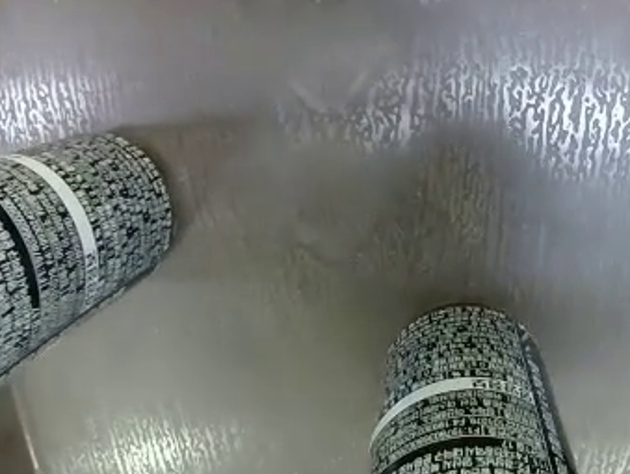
Which has the lower depth value, the brown tray located at 367,205 or the upright Pepsi can located at 474,448? -> the upright Pepsi can
Give the 3D distance separating the brown tray located at 367,205 and the upright Pepsi can located at 474,448. In inches, please. Round it. -> ~4 inches
Straight-line distance, the surface at 205,110 to the surface at 525,331 in inches? Round it. -> ~5 inches
How far does the camera sit from the surface at 584,467 in inches? Round it. -> ~9 inches
Tell me if the surface at 528,443 is beyond 3.8 inches from the camera. -> yes
Answer this for the image: the surface at 337,387 closer to the camera than the surface at 381,67? -> no
How far does the camera sit from the surface at 203,402 in inches? Round it. -> ~9 inches
